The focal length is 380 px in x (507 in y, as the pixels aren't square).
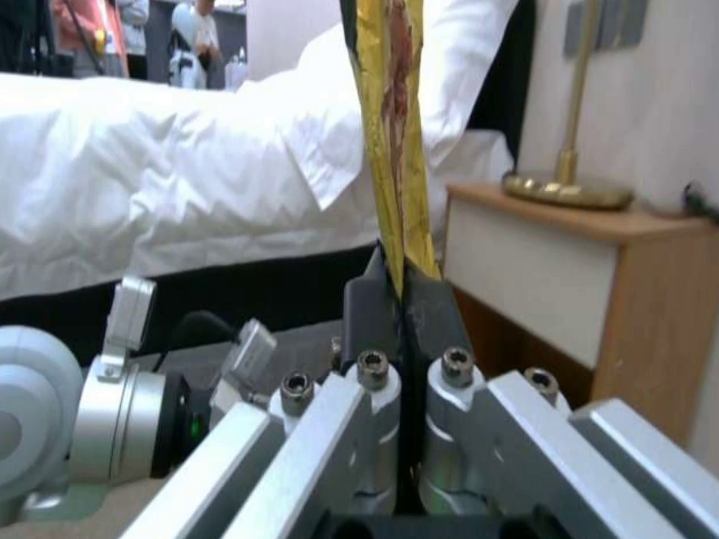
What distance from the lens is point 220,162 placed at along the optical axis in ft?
2.146

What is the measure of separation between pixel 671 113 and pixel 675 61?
0.073 metres

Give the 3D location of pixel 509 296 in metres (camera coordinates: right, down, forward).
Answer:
(0.282, 0.039, 0.705)

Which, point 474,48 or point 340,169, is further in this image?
point 474,48

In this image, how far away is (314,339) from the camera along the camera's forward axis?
2.764ft

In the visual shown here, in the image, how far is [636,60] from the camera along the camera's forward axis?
2.593 feet

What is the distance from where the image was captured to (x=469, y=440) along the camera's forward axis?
85mm

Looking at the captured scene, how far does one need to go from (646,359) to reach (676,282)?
10.4 cm

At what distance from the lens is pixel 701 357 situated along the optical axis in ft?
2.248

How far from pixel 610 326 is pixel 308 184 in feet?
1.720

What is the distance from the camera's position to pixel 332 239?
788mm

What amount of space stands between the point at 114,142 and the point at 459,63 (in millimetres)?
793

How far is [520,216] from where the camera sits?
2.191ft

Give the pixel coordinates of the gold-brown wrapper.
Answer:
[395, 125]

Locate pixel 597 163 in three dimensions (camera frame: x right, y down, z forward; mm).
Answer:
(558, -186, 879)

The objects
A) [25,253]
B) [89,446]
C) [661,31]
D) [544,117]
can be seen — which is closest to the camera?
[89,446]

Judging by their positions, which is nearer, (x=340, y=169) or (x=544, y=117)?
(x=340, y=169)

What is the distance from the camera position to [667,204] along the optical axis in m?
0.753
